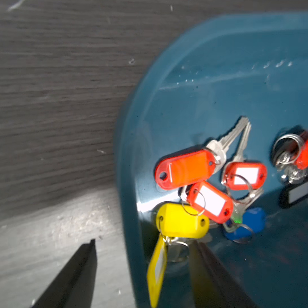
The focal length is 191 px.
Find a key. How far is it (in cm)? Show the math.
Pixel: (210, 186)
Edge pixels: (202, 213), (218, 189)
Size in pixels = sqrt((218 - 202)^2 + (213 - 189)^2) = 29 px
True size: about 2.1 cm
Distance = focal length * true size / size in pixels = 191 * 2.1 / 29 = 13.8 cm
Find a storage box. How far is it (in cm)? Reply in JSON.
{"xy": [245, 71], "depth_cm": 14.5}
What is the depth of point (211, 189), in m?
0.14
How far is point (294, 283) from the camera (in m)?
0.13
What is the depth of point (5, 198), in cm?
10.7
